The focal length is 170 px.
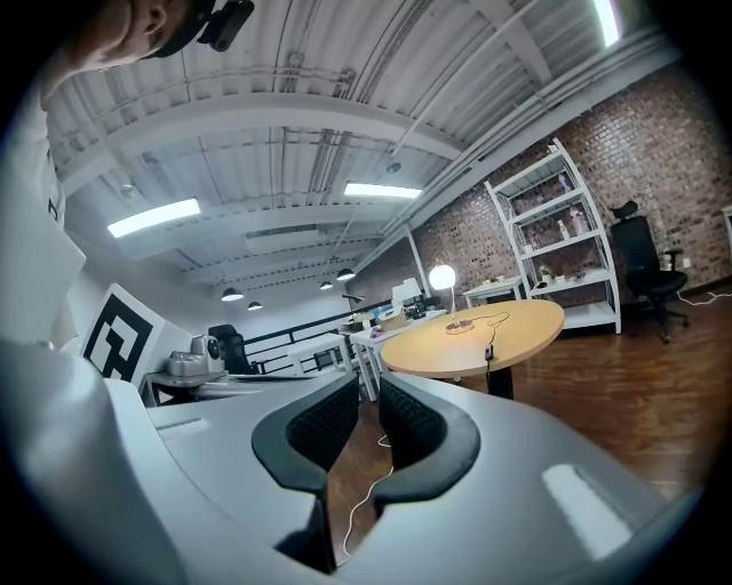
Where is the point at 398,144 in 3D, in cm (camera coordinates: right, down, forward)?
(35.9, -162.1, 160.2)

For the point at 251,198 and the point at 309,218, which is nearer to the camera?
the point at 251,198

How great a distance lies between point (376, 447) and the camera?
103.8 cm

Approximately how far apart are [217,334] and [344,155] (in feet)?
9.01

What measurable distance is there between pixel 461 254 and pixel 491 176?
4.674 feet

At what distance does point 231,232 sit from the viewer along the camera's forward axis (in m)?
2.38

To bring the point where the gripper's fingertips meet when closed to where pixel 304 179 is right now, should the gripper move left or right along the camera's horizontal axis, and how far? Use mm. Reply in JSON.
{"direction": "left", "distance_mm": 914}

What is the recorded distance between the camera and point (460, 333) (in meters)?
0.81

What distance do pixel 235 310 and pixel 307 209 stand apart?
391.4 cm

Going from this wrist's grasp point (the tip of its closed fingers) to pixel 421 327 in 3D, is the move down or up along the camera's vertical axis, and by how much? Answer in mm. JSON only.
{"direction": "down", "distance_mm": 246}

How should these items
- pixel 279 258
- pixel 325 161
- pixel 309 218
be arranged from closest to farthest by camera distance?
pixel 325 161, pixel 309 218, pixel 279 258

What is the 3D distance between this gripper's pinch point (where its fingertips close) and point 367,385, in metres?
1.89

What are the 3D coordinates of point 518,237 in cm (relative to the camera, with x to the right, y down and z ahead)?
(212.6, -71.0, 190.3)

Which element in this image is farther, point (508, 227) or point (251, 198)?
point (251, 198)

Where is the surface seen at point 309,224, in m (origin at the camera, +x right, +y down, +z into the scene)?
(-1.168, -1.288, 3.296)

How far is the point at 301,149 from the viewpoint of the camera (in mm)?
1697

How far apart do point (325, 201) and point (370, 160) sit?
114.1 cm

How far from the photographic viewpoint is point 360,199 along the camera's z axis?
3206 mm

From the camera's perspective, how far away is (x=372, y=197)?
321.5 centimetres

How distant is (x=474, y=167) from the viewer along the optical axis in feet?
7.26

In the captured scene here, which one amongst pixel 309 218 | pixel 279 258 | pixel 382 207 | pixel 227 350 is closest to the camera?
pixel 227 350

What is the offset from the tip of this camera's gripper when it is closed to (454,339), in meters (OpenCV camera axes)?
(0.429, 0.198, 0.651)

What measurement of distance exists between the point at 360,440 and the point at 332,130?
10.299 ft

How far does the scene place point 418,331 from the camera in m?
1.16

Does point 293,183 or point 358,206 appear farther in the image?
point 358,206

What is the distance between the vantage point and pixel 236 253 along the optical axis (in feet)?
11.83

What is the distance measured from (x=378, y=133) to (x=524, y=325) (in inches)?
80.29
